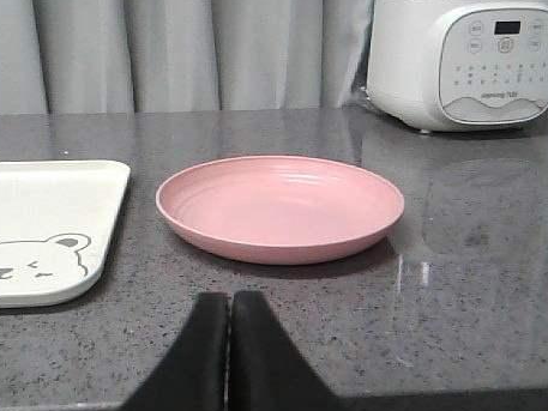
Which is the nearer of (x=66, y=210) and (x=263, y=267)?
(x=263, y=267)

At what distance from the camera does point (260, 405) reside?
78mm

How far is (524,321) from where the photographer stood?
14.58 inches

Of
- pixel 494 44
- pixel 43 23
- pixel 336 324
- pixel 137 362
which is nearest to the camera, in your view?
pixel 137 362

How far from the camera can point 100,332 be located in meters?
0.344

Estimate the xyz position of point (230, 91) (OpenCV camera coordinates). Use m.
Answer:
(-0.066, -0.173, 0.896)

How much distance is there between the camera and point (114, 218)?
0.459 m

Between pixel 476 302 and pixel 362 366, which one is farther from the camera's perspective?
pixel 476 302

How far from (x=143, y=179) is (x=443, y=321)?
1.108 feet

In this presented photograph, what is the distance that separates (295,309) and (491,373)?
11.3 centimetres

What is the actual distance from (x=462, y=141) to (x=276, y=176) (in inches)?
11.18

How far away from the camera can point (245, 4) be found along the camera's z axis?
33.71 inches

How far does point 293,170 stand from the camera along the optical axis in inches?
22.17

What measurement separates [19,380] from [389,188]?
31.6 cm

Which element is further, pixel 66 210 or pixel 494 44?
pixel 494 44

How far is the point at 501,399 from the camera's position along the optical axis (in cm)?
31.7

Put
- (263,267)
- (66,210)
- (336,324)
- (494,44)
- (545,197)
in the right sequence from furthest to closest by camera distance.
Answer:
1. (494,44)
2. (545,197)
3. (66,210)
4. (263,267)
5. (336,324)

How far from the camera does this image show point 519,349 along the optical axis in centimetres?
34.5

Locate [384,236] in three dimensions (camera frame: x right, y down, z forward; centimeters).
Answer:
(7.9, 2.2, 43.4)

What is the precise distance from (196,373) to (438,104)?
26.58 inches

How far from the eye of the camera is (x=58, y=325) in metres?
0.350

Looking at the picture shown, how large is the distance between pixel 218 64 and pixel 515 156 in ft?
1.408

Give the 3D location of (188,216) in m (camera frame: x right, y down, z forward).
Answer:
(-0.070, 0.009, 0.482)
